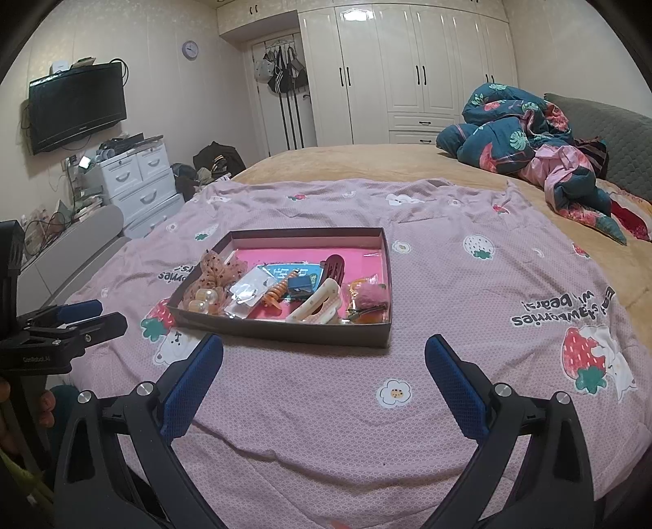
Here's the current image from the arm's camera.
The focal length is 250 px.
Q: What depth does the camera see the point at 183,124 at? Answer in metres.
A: About 1.793 m.
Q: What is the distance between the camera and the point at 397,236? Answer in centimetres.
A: About 45.7 cm.
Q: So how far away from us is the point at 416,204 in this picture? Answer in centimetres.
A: About 55.9 cm.
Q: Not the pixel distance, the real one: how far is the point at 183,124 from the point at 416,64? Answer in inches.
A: About 93.9 in.
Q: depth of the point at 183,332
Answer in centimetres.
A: About 30.7 cm.
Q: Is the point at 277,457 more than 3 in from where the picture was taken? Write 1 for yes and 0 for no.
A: 1
